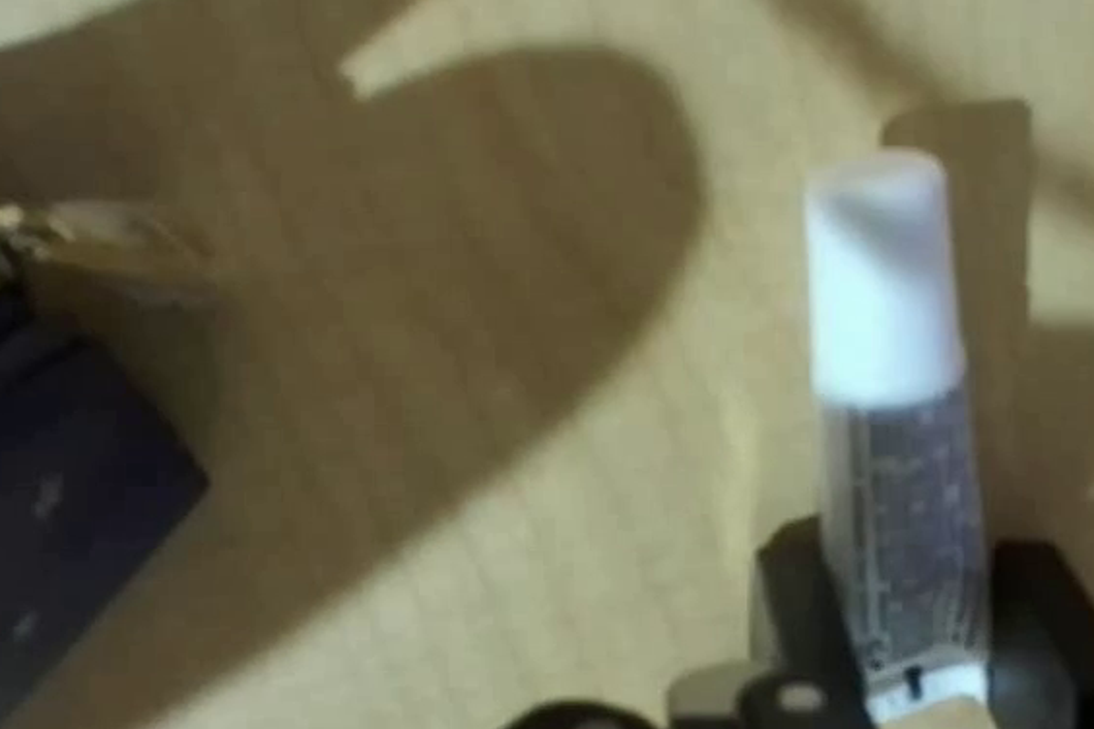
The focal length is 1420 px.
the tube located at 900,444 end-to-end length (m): 0.062
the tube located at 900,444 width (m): 0.016
